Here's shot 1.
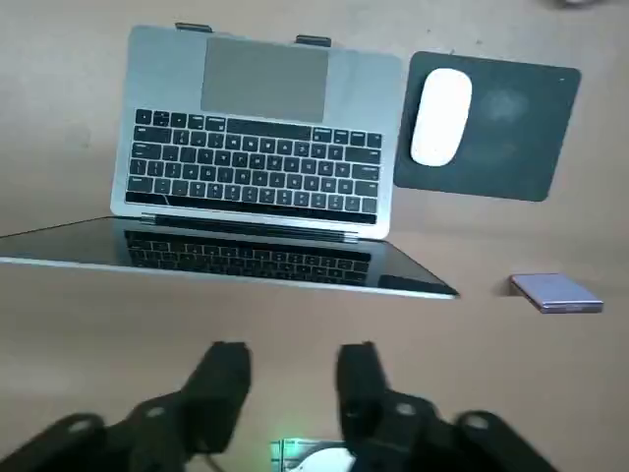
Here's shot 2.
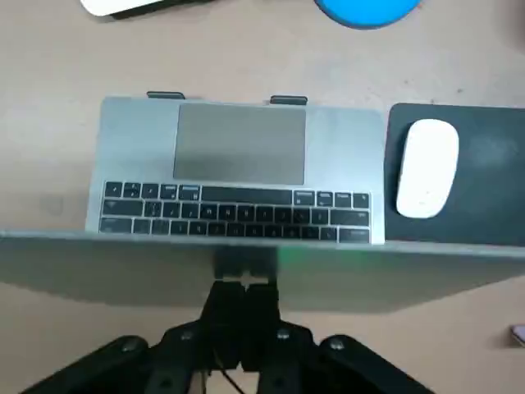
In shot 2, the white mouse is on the right.
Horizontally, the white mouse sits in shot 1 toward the right.
